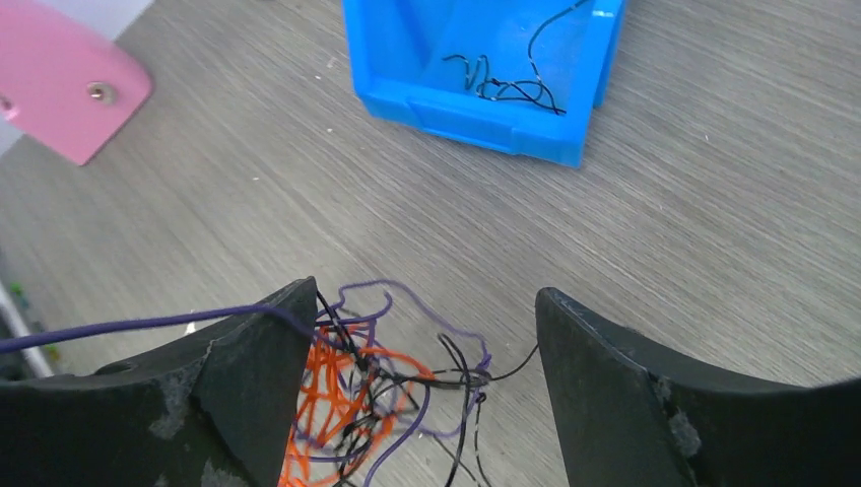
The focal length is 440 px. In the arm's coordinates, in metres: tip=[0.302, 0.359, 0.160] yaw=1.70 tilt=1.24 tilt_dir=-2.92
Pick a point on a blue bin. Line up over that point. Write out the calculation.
Blue bin: at (422, 41)
Going straight down, the gripper lands at: (483, 346)
Offset right in the picture ≈ -0.032 m
Offset up in the picture ≈ 0.221 m
Picture right, in the arm's axes = (cos(yaw), sin(yaw)) = (cos(1.70), sin(1.70)) = (-0.129, 0.992)
Picture up, in the arm's axes = (-sin(yaw), cos(yaw)) = (-0.992, -0.129)
Move = offset right · picture right + offset up · picture up = -0.032 · (-0.129, 0.992) + 0.221 · (-0.992, -0.129) = (-0.215, -0.060) m
New position = tip + move = (0.302, 0.359) + (-0.215, -0.060) = (0.087, 0.299) m
Distance to move = √((-0.215)² + (-0.060)²) = 0.223 m
Already lined up (within 0.02 m)? 0.223 ≥ 0.02, so no
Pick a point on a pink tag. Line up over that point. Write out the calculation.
Pink tag: at (76, 86)
Going straight down, the gripper lands at: (483, 346)
Offset right in the picture ≈ -0.337 m
Offset up in the picture ≈ 0.222 m
Picture right, in the arm's axes = (cos(yaw), sin(yaw)) = (cos(1.70), sin(1.70)) = (-0.129, 0.992)
Picture up, in the arm's axes = (-sin(yaw), cos(yaw)) = (-0.992, -0.129)
Move = offset right · picture right + offset up · picture up = -0.337 · (-0.129, 0.992) + 0.222 · (-0.992, -0.129) = (-0.177, -0.363) m
New position = tip + move = (0.302, 0.359) + (-0.177, -0.363) = (0.125, -0.004) m
Distance to move = √((-0.177)² + (-0.363)²) = 0.404 m
Already lined up (within 0.02 m)? 0.404 ≥ 0.02, so no
